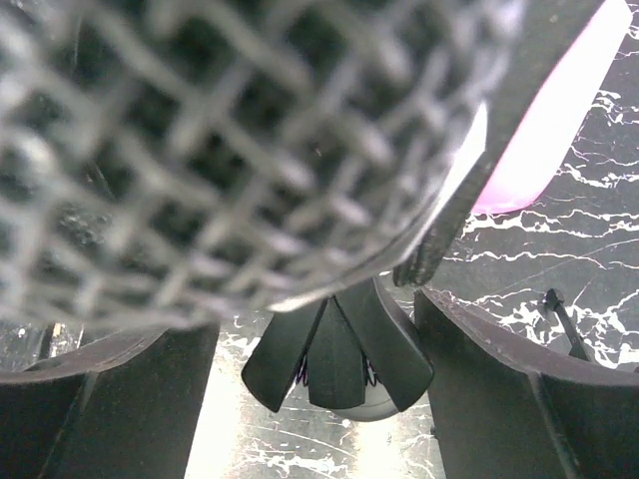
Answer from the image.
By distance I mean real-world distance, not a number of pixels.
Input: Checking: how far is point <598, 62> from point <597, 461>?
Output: 30.7 cm.
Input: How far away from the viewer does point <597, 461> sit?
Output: 5.6 cm.
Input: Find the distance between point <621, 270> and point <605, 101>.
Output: 21.6 cm.
